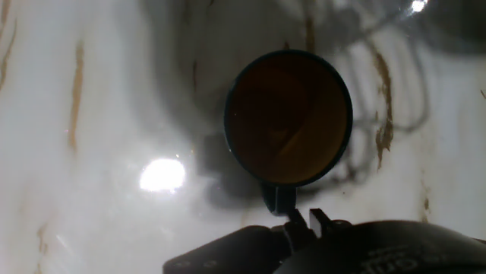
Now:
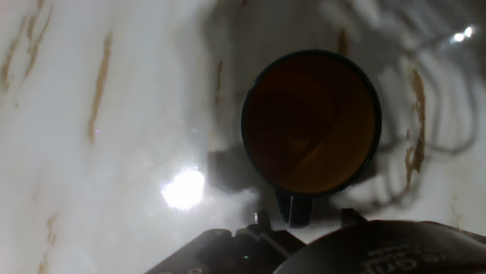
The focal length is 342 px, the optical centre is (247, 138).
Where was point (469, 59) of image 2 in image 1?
[428, 41]
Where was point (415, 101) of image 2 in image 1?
[381, 84]
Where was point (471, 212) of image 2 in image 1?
[439, 183]
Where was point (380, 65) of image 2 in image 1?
[346, 53]
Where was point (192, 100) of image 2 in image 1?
[170, 100]
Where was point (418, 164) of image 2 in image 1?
[388, 143]
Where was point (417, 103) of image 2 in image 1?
[383, 85]
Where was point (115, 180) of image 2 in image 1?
[101, 185]
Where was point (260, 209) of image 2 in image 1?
[245, 199]
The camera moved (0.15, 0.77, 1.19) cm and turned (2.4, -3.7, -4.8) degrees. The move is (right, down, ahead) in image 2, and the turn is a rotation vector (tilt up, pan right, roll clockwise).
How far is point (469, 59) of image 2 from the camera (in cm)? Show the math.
Match in image 1: (428, 41)
Lens distortion: small
Corrected for the turn = (428, 41) rotated by (-2.4, 3.7, 4.8) degrees = (462, 70)
Shift in y = 70 - 59 = 11 px
Pixels from centre = 70 - 138 = -68 px
Depth = (focal length * move down - pixels from centre * move ahead) / shift = (342 * 0.77 - (-68) * 1.19) / 11 = (263.34 - (-80.92)) / 11 = 344.26 / 11 = 31.3 cm
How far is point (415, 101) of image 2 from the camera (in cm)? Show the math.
Match in image 1: (381, 84)
Lens distortion: small
Corrected for the turn = (381, 84) rotated by (-2.4, 3.7, 4.8) degrees = (410, 110)
Shift in y = 110 - 101 = 9 px, too small to triangulate
Estimated depth: about 30.7 cm
